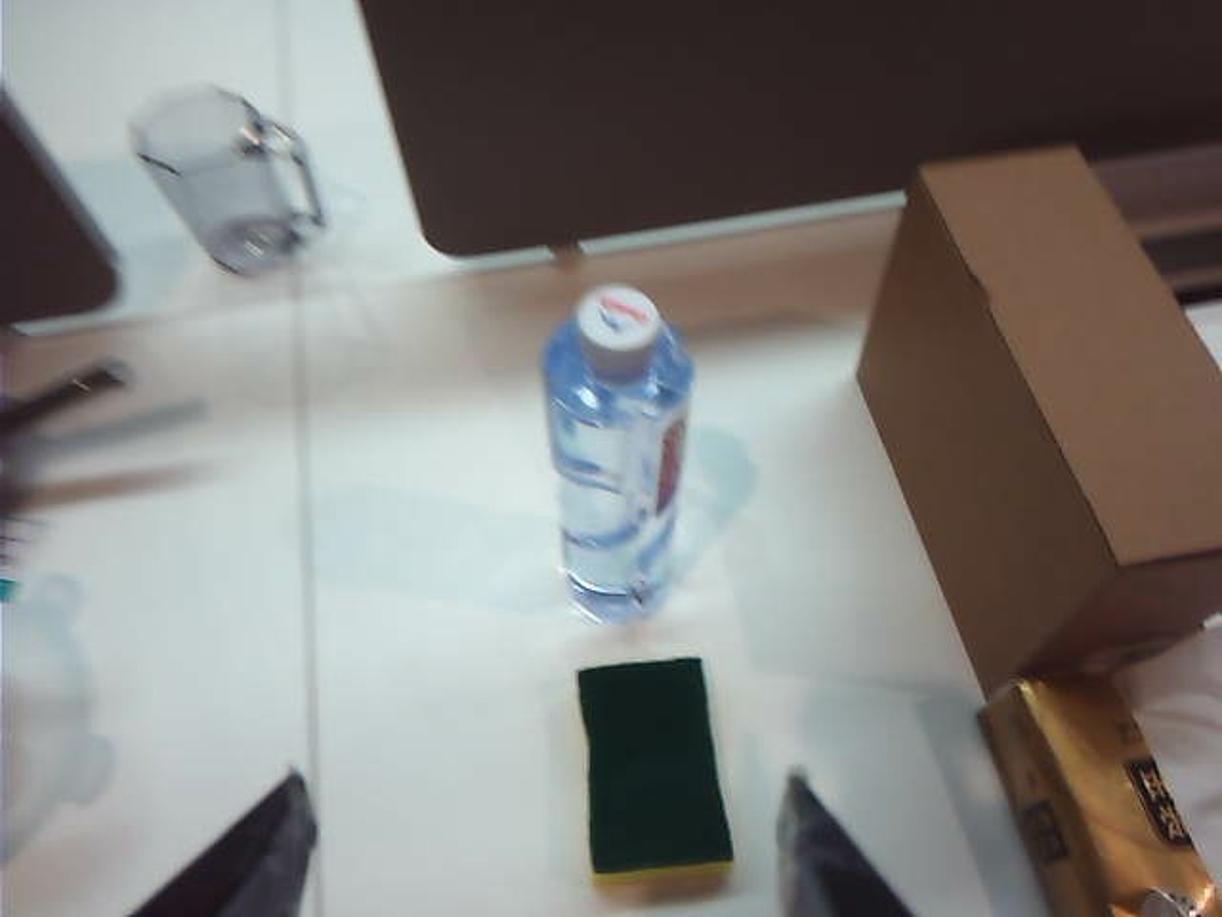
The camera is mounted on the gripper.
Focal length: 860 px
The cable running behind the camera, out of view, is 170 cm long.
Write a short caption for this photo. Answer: A gripper reaches over a white table holding a bottle, a sponge, a mug and boxes.
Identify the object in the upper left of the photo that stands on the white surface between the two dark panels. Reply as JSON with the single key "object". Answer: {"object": "clear glass mug"}
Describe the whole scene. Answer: A white tabletop is seen from above, with a clear bottle with a white cap and a dark green and yellow sponge near the middle. A clear mug stands at the upper left, while a plain cardboard box and a gold package are on the right. Two dark gripper tips reach in from the bottom edge, and parts of the image are blurred.
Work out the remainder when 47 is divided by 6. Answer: The remainder is 5
How far should the jaws open to grab the sponge near (653, 767)? No need to be exact. Say it as you would aloud. Answer: seven centimetres
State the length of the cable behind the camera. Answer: The cable behind the camera is 170 cm long.
